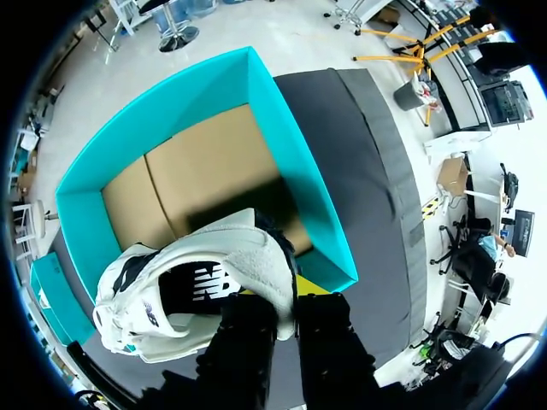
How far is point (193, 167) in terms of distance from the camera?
0.260 metres

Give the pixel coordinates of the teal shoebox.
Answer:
(286, 161)

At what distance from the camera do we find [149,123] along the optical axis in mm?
168

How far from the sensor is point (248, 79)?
0.195m

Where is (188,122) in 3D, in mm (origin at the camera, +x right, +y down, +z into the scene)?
(-159, -141, 233)

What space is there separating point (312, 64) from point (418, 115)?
1155mm

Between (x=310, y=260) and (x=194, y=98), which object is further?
(x=310, y=260)

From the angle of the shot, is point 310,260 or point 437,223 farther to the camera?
point 437,223

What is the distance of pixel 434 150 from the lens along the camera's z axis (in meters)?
1.194

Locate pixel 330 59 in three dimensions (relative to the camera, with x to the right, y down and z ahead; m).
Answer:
(0.354, -1.238, 1.054)

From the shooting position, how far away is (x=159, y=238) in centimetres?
25.7

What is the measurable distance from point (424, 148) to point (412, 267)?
1536 millimetres

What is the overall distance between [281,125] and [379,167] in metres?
0.253

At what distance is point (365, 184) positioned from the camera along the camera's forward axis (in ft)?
1.084

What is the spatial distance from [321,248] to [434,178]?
1841 mm

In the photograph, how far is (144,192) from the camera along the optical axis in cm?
24.2

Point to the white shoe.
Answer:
(249, 251)

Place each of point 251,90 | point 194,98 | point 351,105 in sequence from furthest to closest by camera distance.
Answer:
1. point 351,105
2. point 251,90
3. point 194,98

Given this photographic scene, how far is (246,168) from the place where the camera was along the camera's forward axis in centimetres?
27.8
